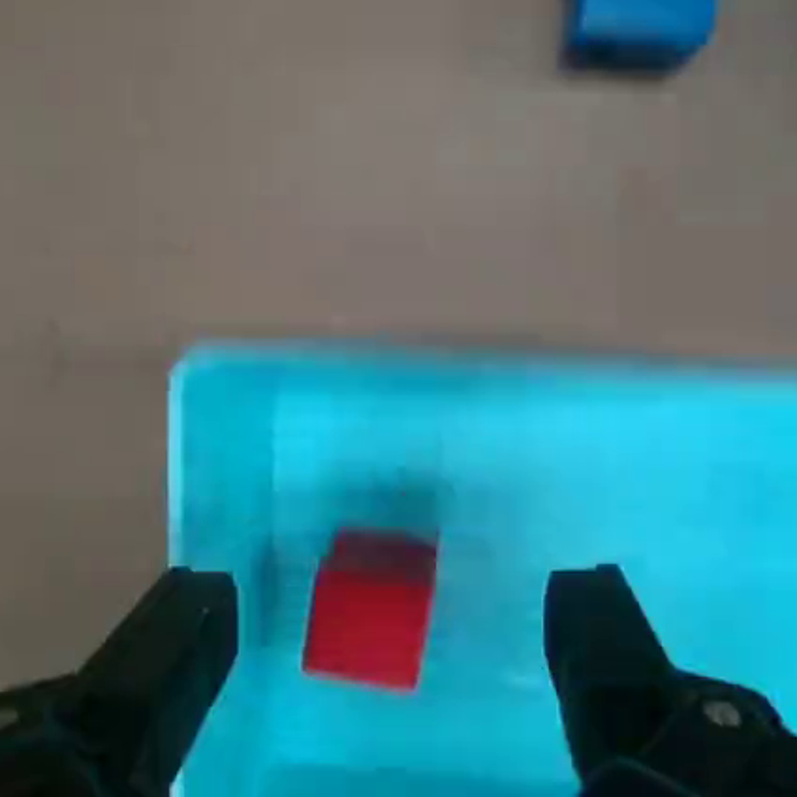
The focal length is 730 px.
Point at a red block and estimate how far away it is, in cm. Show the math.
Pixel: (373, 604)
Endpoints: (359, 683), (383, 534)
Span in pixels = √((383 - 359)² + (683 - 534)²) = 151 px
True span ≈ 6.2 cm
Depth = focal length × true span / span in pixels = 730 × 6.2 / 151 = 30.0 cm
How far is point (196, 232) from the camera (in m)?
0.320
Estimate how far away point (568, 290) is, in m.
0.322
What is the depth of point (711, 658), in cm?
34.9
